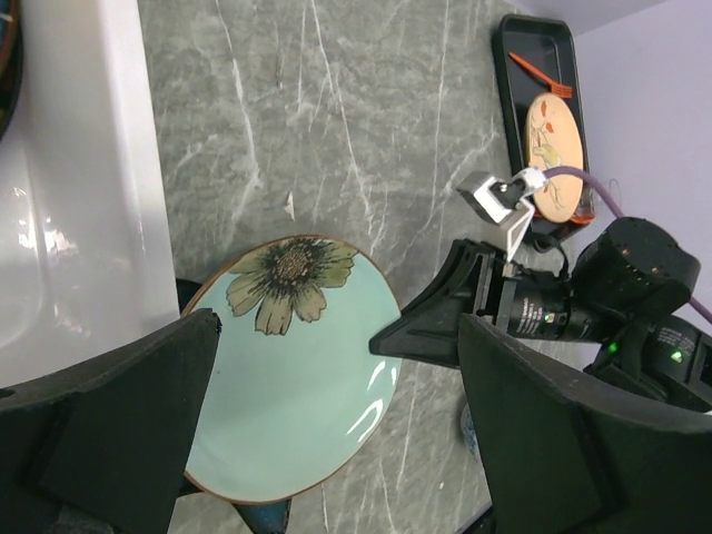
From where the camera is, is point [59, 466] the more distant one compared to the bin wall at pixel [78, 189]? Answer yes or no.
No
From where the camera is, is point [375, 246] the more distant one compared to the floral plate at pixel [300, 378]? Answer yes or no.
Yes
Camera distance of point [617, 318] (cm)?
33.5 cm
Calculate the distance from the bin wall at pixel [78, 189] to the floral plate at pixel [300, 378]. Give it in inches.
8.2 in
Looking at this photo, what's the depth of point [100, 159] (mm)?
156 mm
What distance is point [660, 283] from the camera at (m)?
0.299 m
